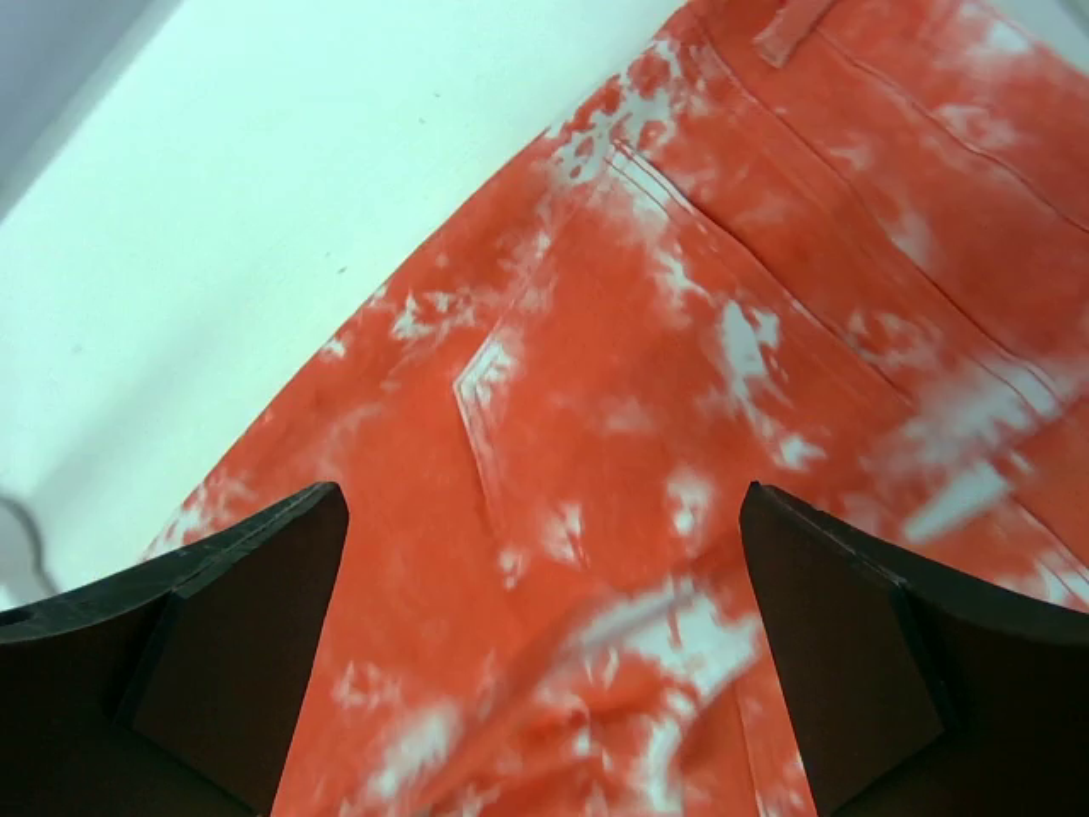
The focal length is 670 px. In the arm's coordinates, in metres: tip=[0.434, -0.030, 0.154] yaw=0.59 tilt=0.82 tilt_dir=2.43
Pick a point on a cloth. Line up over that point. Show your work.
Cloth: at (788, 262)
Where the gripper would land: (638, 430)
Error right in the image ≈ 0.060 m
Error up in the image ≈ 0.068 m
Image right, in the arm's axes = (cos(yaw), sin(yaw)) = (cos(0.59), sin(0.59)) = (0.831, 0.556)
Image up, in the arm's axes = (-sin(yaw), cos(yaw)) = (-0.556, 0.831)
Move = error right × image right + error up × image up = 0.060 × (0.831, 0.556) + 0.068 × (-0.556, 0.831) = (0.012, 0.090) m
New position = tip + move = (0.434, -0.030) + (0.012, 0.090) = (0.446, 0.060) m
Length of the move = √(0.012² + 0.090²) = 0.091 m
Lined up before the move (within 0.02 m)? 0.091 ≥ 0.02, so no
